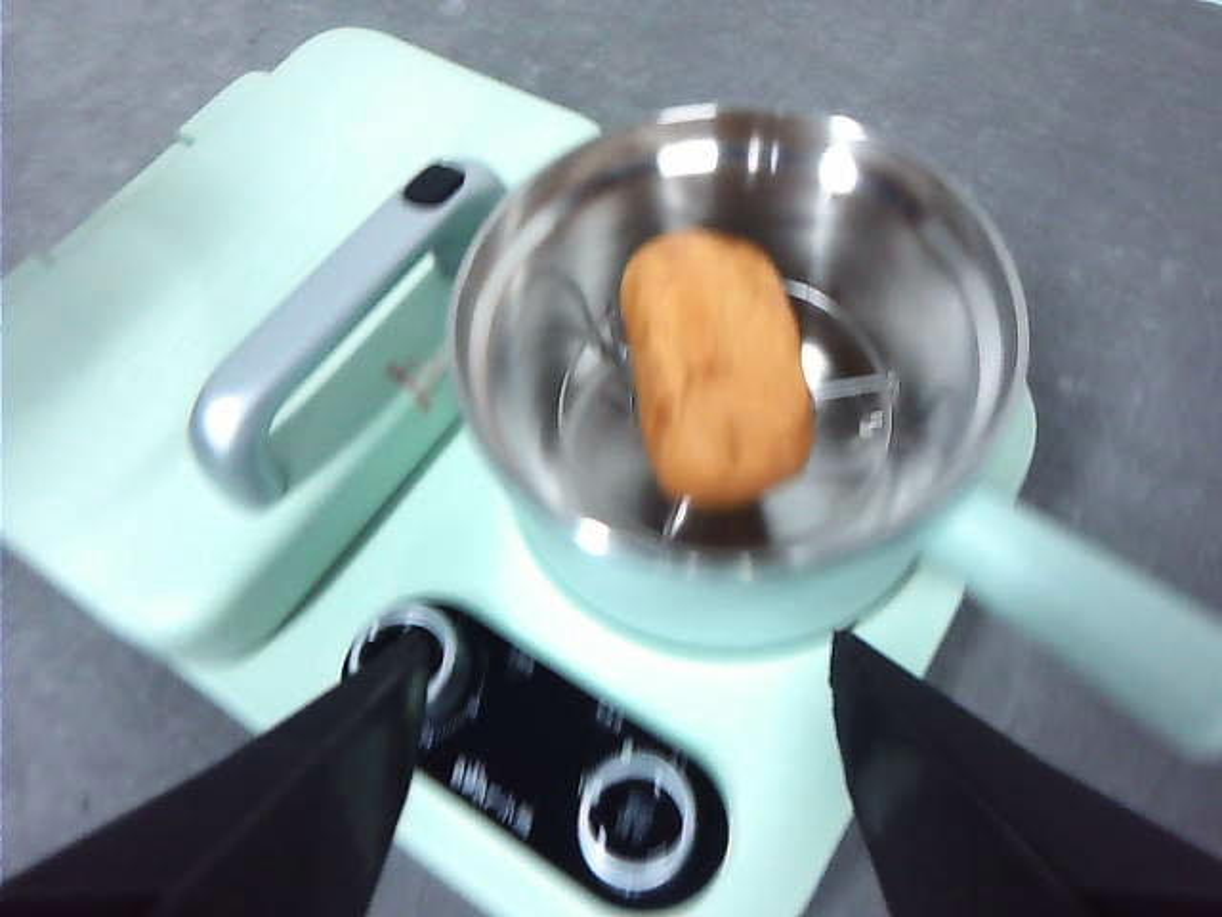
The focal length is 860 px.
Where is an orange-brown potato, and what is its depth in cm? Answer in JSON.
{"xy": [722, 400], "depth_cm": 23.1}
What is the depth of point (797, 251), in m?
0.29
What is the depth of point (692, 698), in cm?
27.4
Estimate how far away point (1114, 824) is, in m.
0.07
